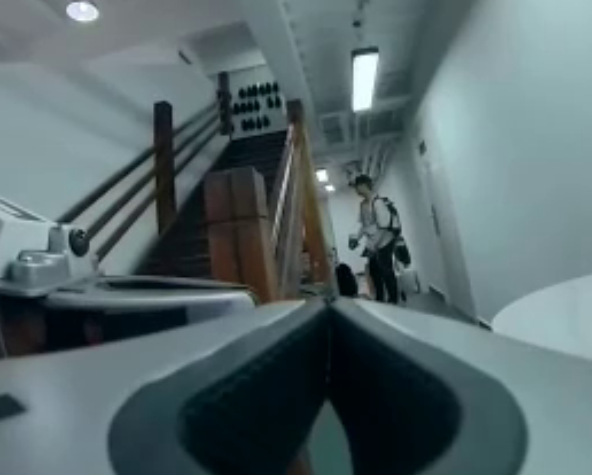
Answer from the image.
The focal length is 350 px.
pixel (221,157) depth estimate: 462 centimeters
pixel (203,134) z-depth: 438 centimeters
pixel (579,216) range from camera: 119 centimeters
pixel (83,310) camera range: 17 centimeters
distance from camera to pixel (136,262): 277 centimeters
